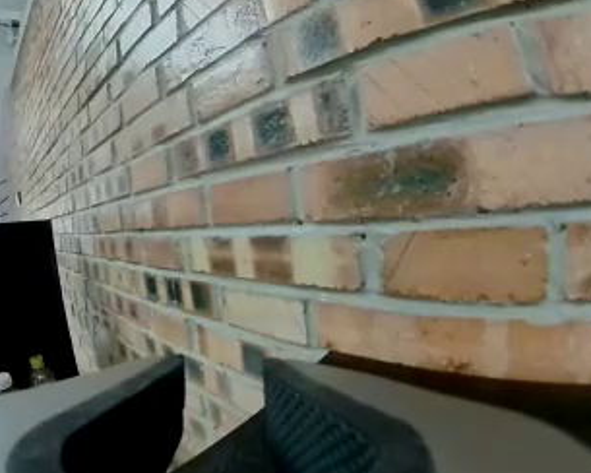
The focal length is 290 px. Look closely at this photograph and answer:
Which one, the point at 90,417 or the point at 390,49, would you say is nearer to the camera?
the point at 90,417

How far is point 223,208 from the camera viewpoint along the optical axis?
0.31 m

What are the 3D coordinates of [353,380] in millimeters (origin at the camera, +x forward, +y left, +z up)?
(100, -22, -50)

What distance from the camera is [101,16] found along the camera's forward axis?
1.356 feet

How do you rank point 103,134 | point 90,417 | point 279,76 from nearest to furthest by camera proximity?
point 90,417 → point 279,76 → point 103,134

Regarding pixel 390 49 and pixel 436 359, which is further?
pixel 436 359

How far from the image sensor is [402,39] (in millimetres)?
186

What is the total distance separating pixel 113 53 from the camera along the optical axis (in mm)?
402

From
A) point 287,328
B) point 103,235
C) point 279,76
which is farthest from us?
point 103,235

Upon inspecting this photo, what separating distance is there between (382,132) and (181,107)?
0.814 ft

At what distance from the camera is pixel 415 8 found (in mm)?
174

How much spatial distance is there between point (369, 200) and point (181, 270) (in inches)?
10.67

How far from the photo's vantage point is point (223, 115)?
0.29 metres

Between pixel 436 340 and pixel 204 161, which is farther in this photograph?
pixel 204 161

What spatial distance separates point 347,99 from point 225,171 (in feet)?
0.48

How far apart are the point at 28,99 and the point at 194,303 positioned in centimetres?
155.0

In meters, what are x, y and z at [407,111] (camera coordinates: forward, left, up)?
(0.197, -0.082, 0.085)

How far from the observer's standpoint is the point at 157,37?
32.6cm

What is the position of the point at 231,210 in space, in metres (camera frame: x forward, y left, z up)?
(0.306, 0.067, 0.028)

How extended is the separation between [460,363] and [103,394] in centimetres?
22.7

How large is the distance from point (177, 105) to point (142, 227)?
20.7cm

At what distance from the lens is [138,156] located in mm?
401

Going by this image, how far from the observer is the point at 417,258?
0.21 metres
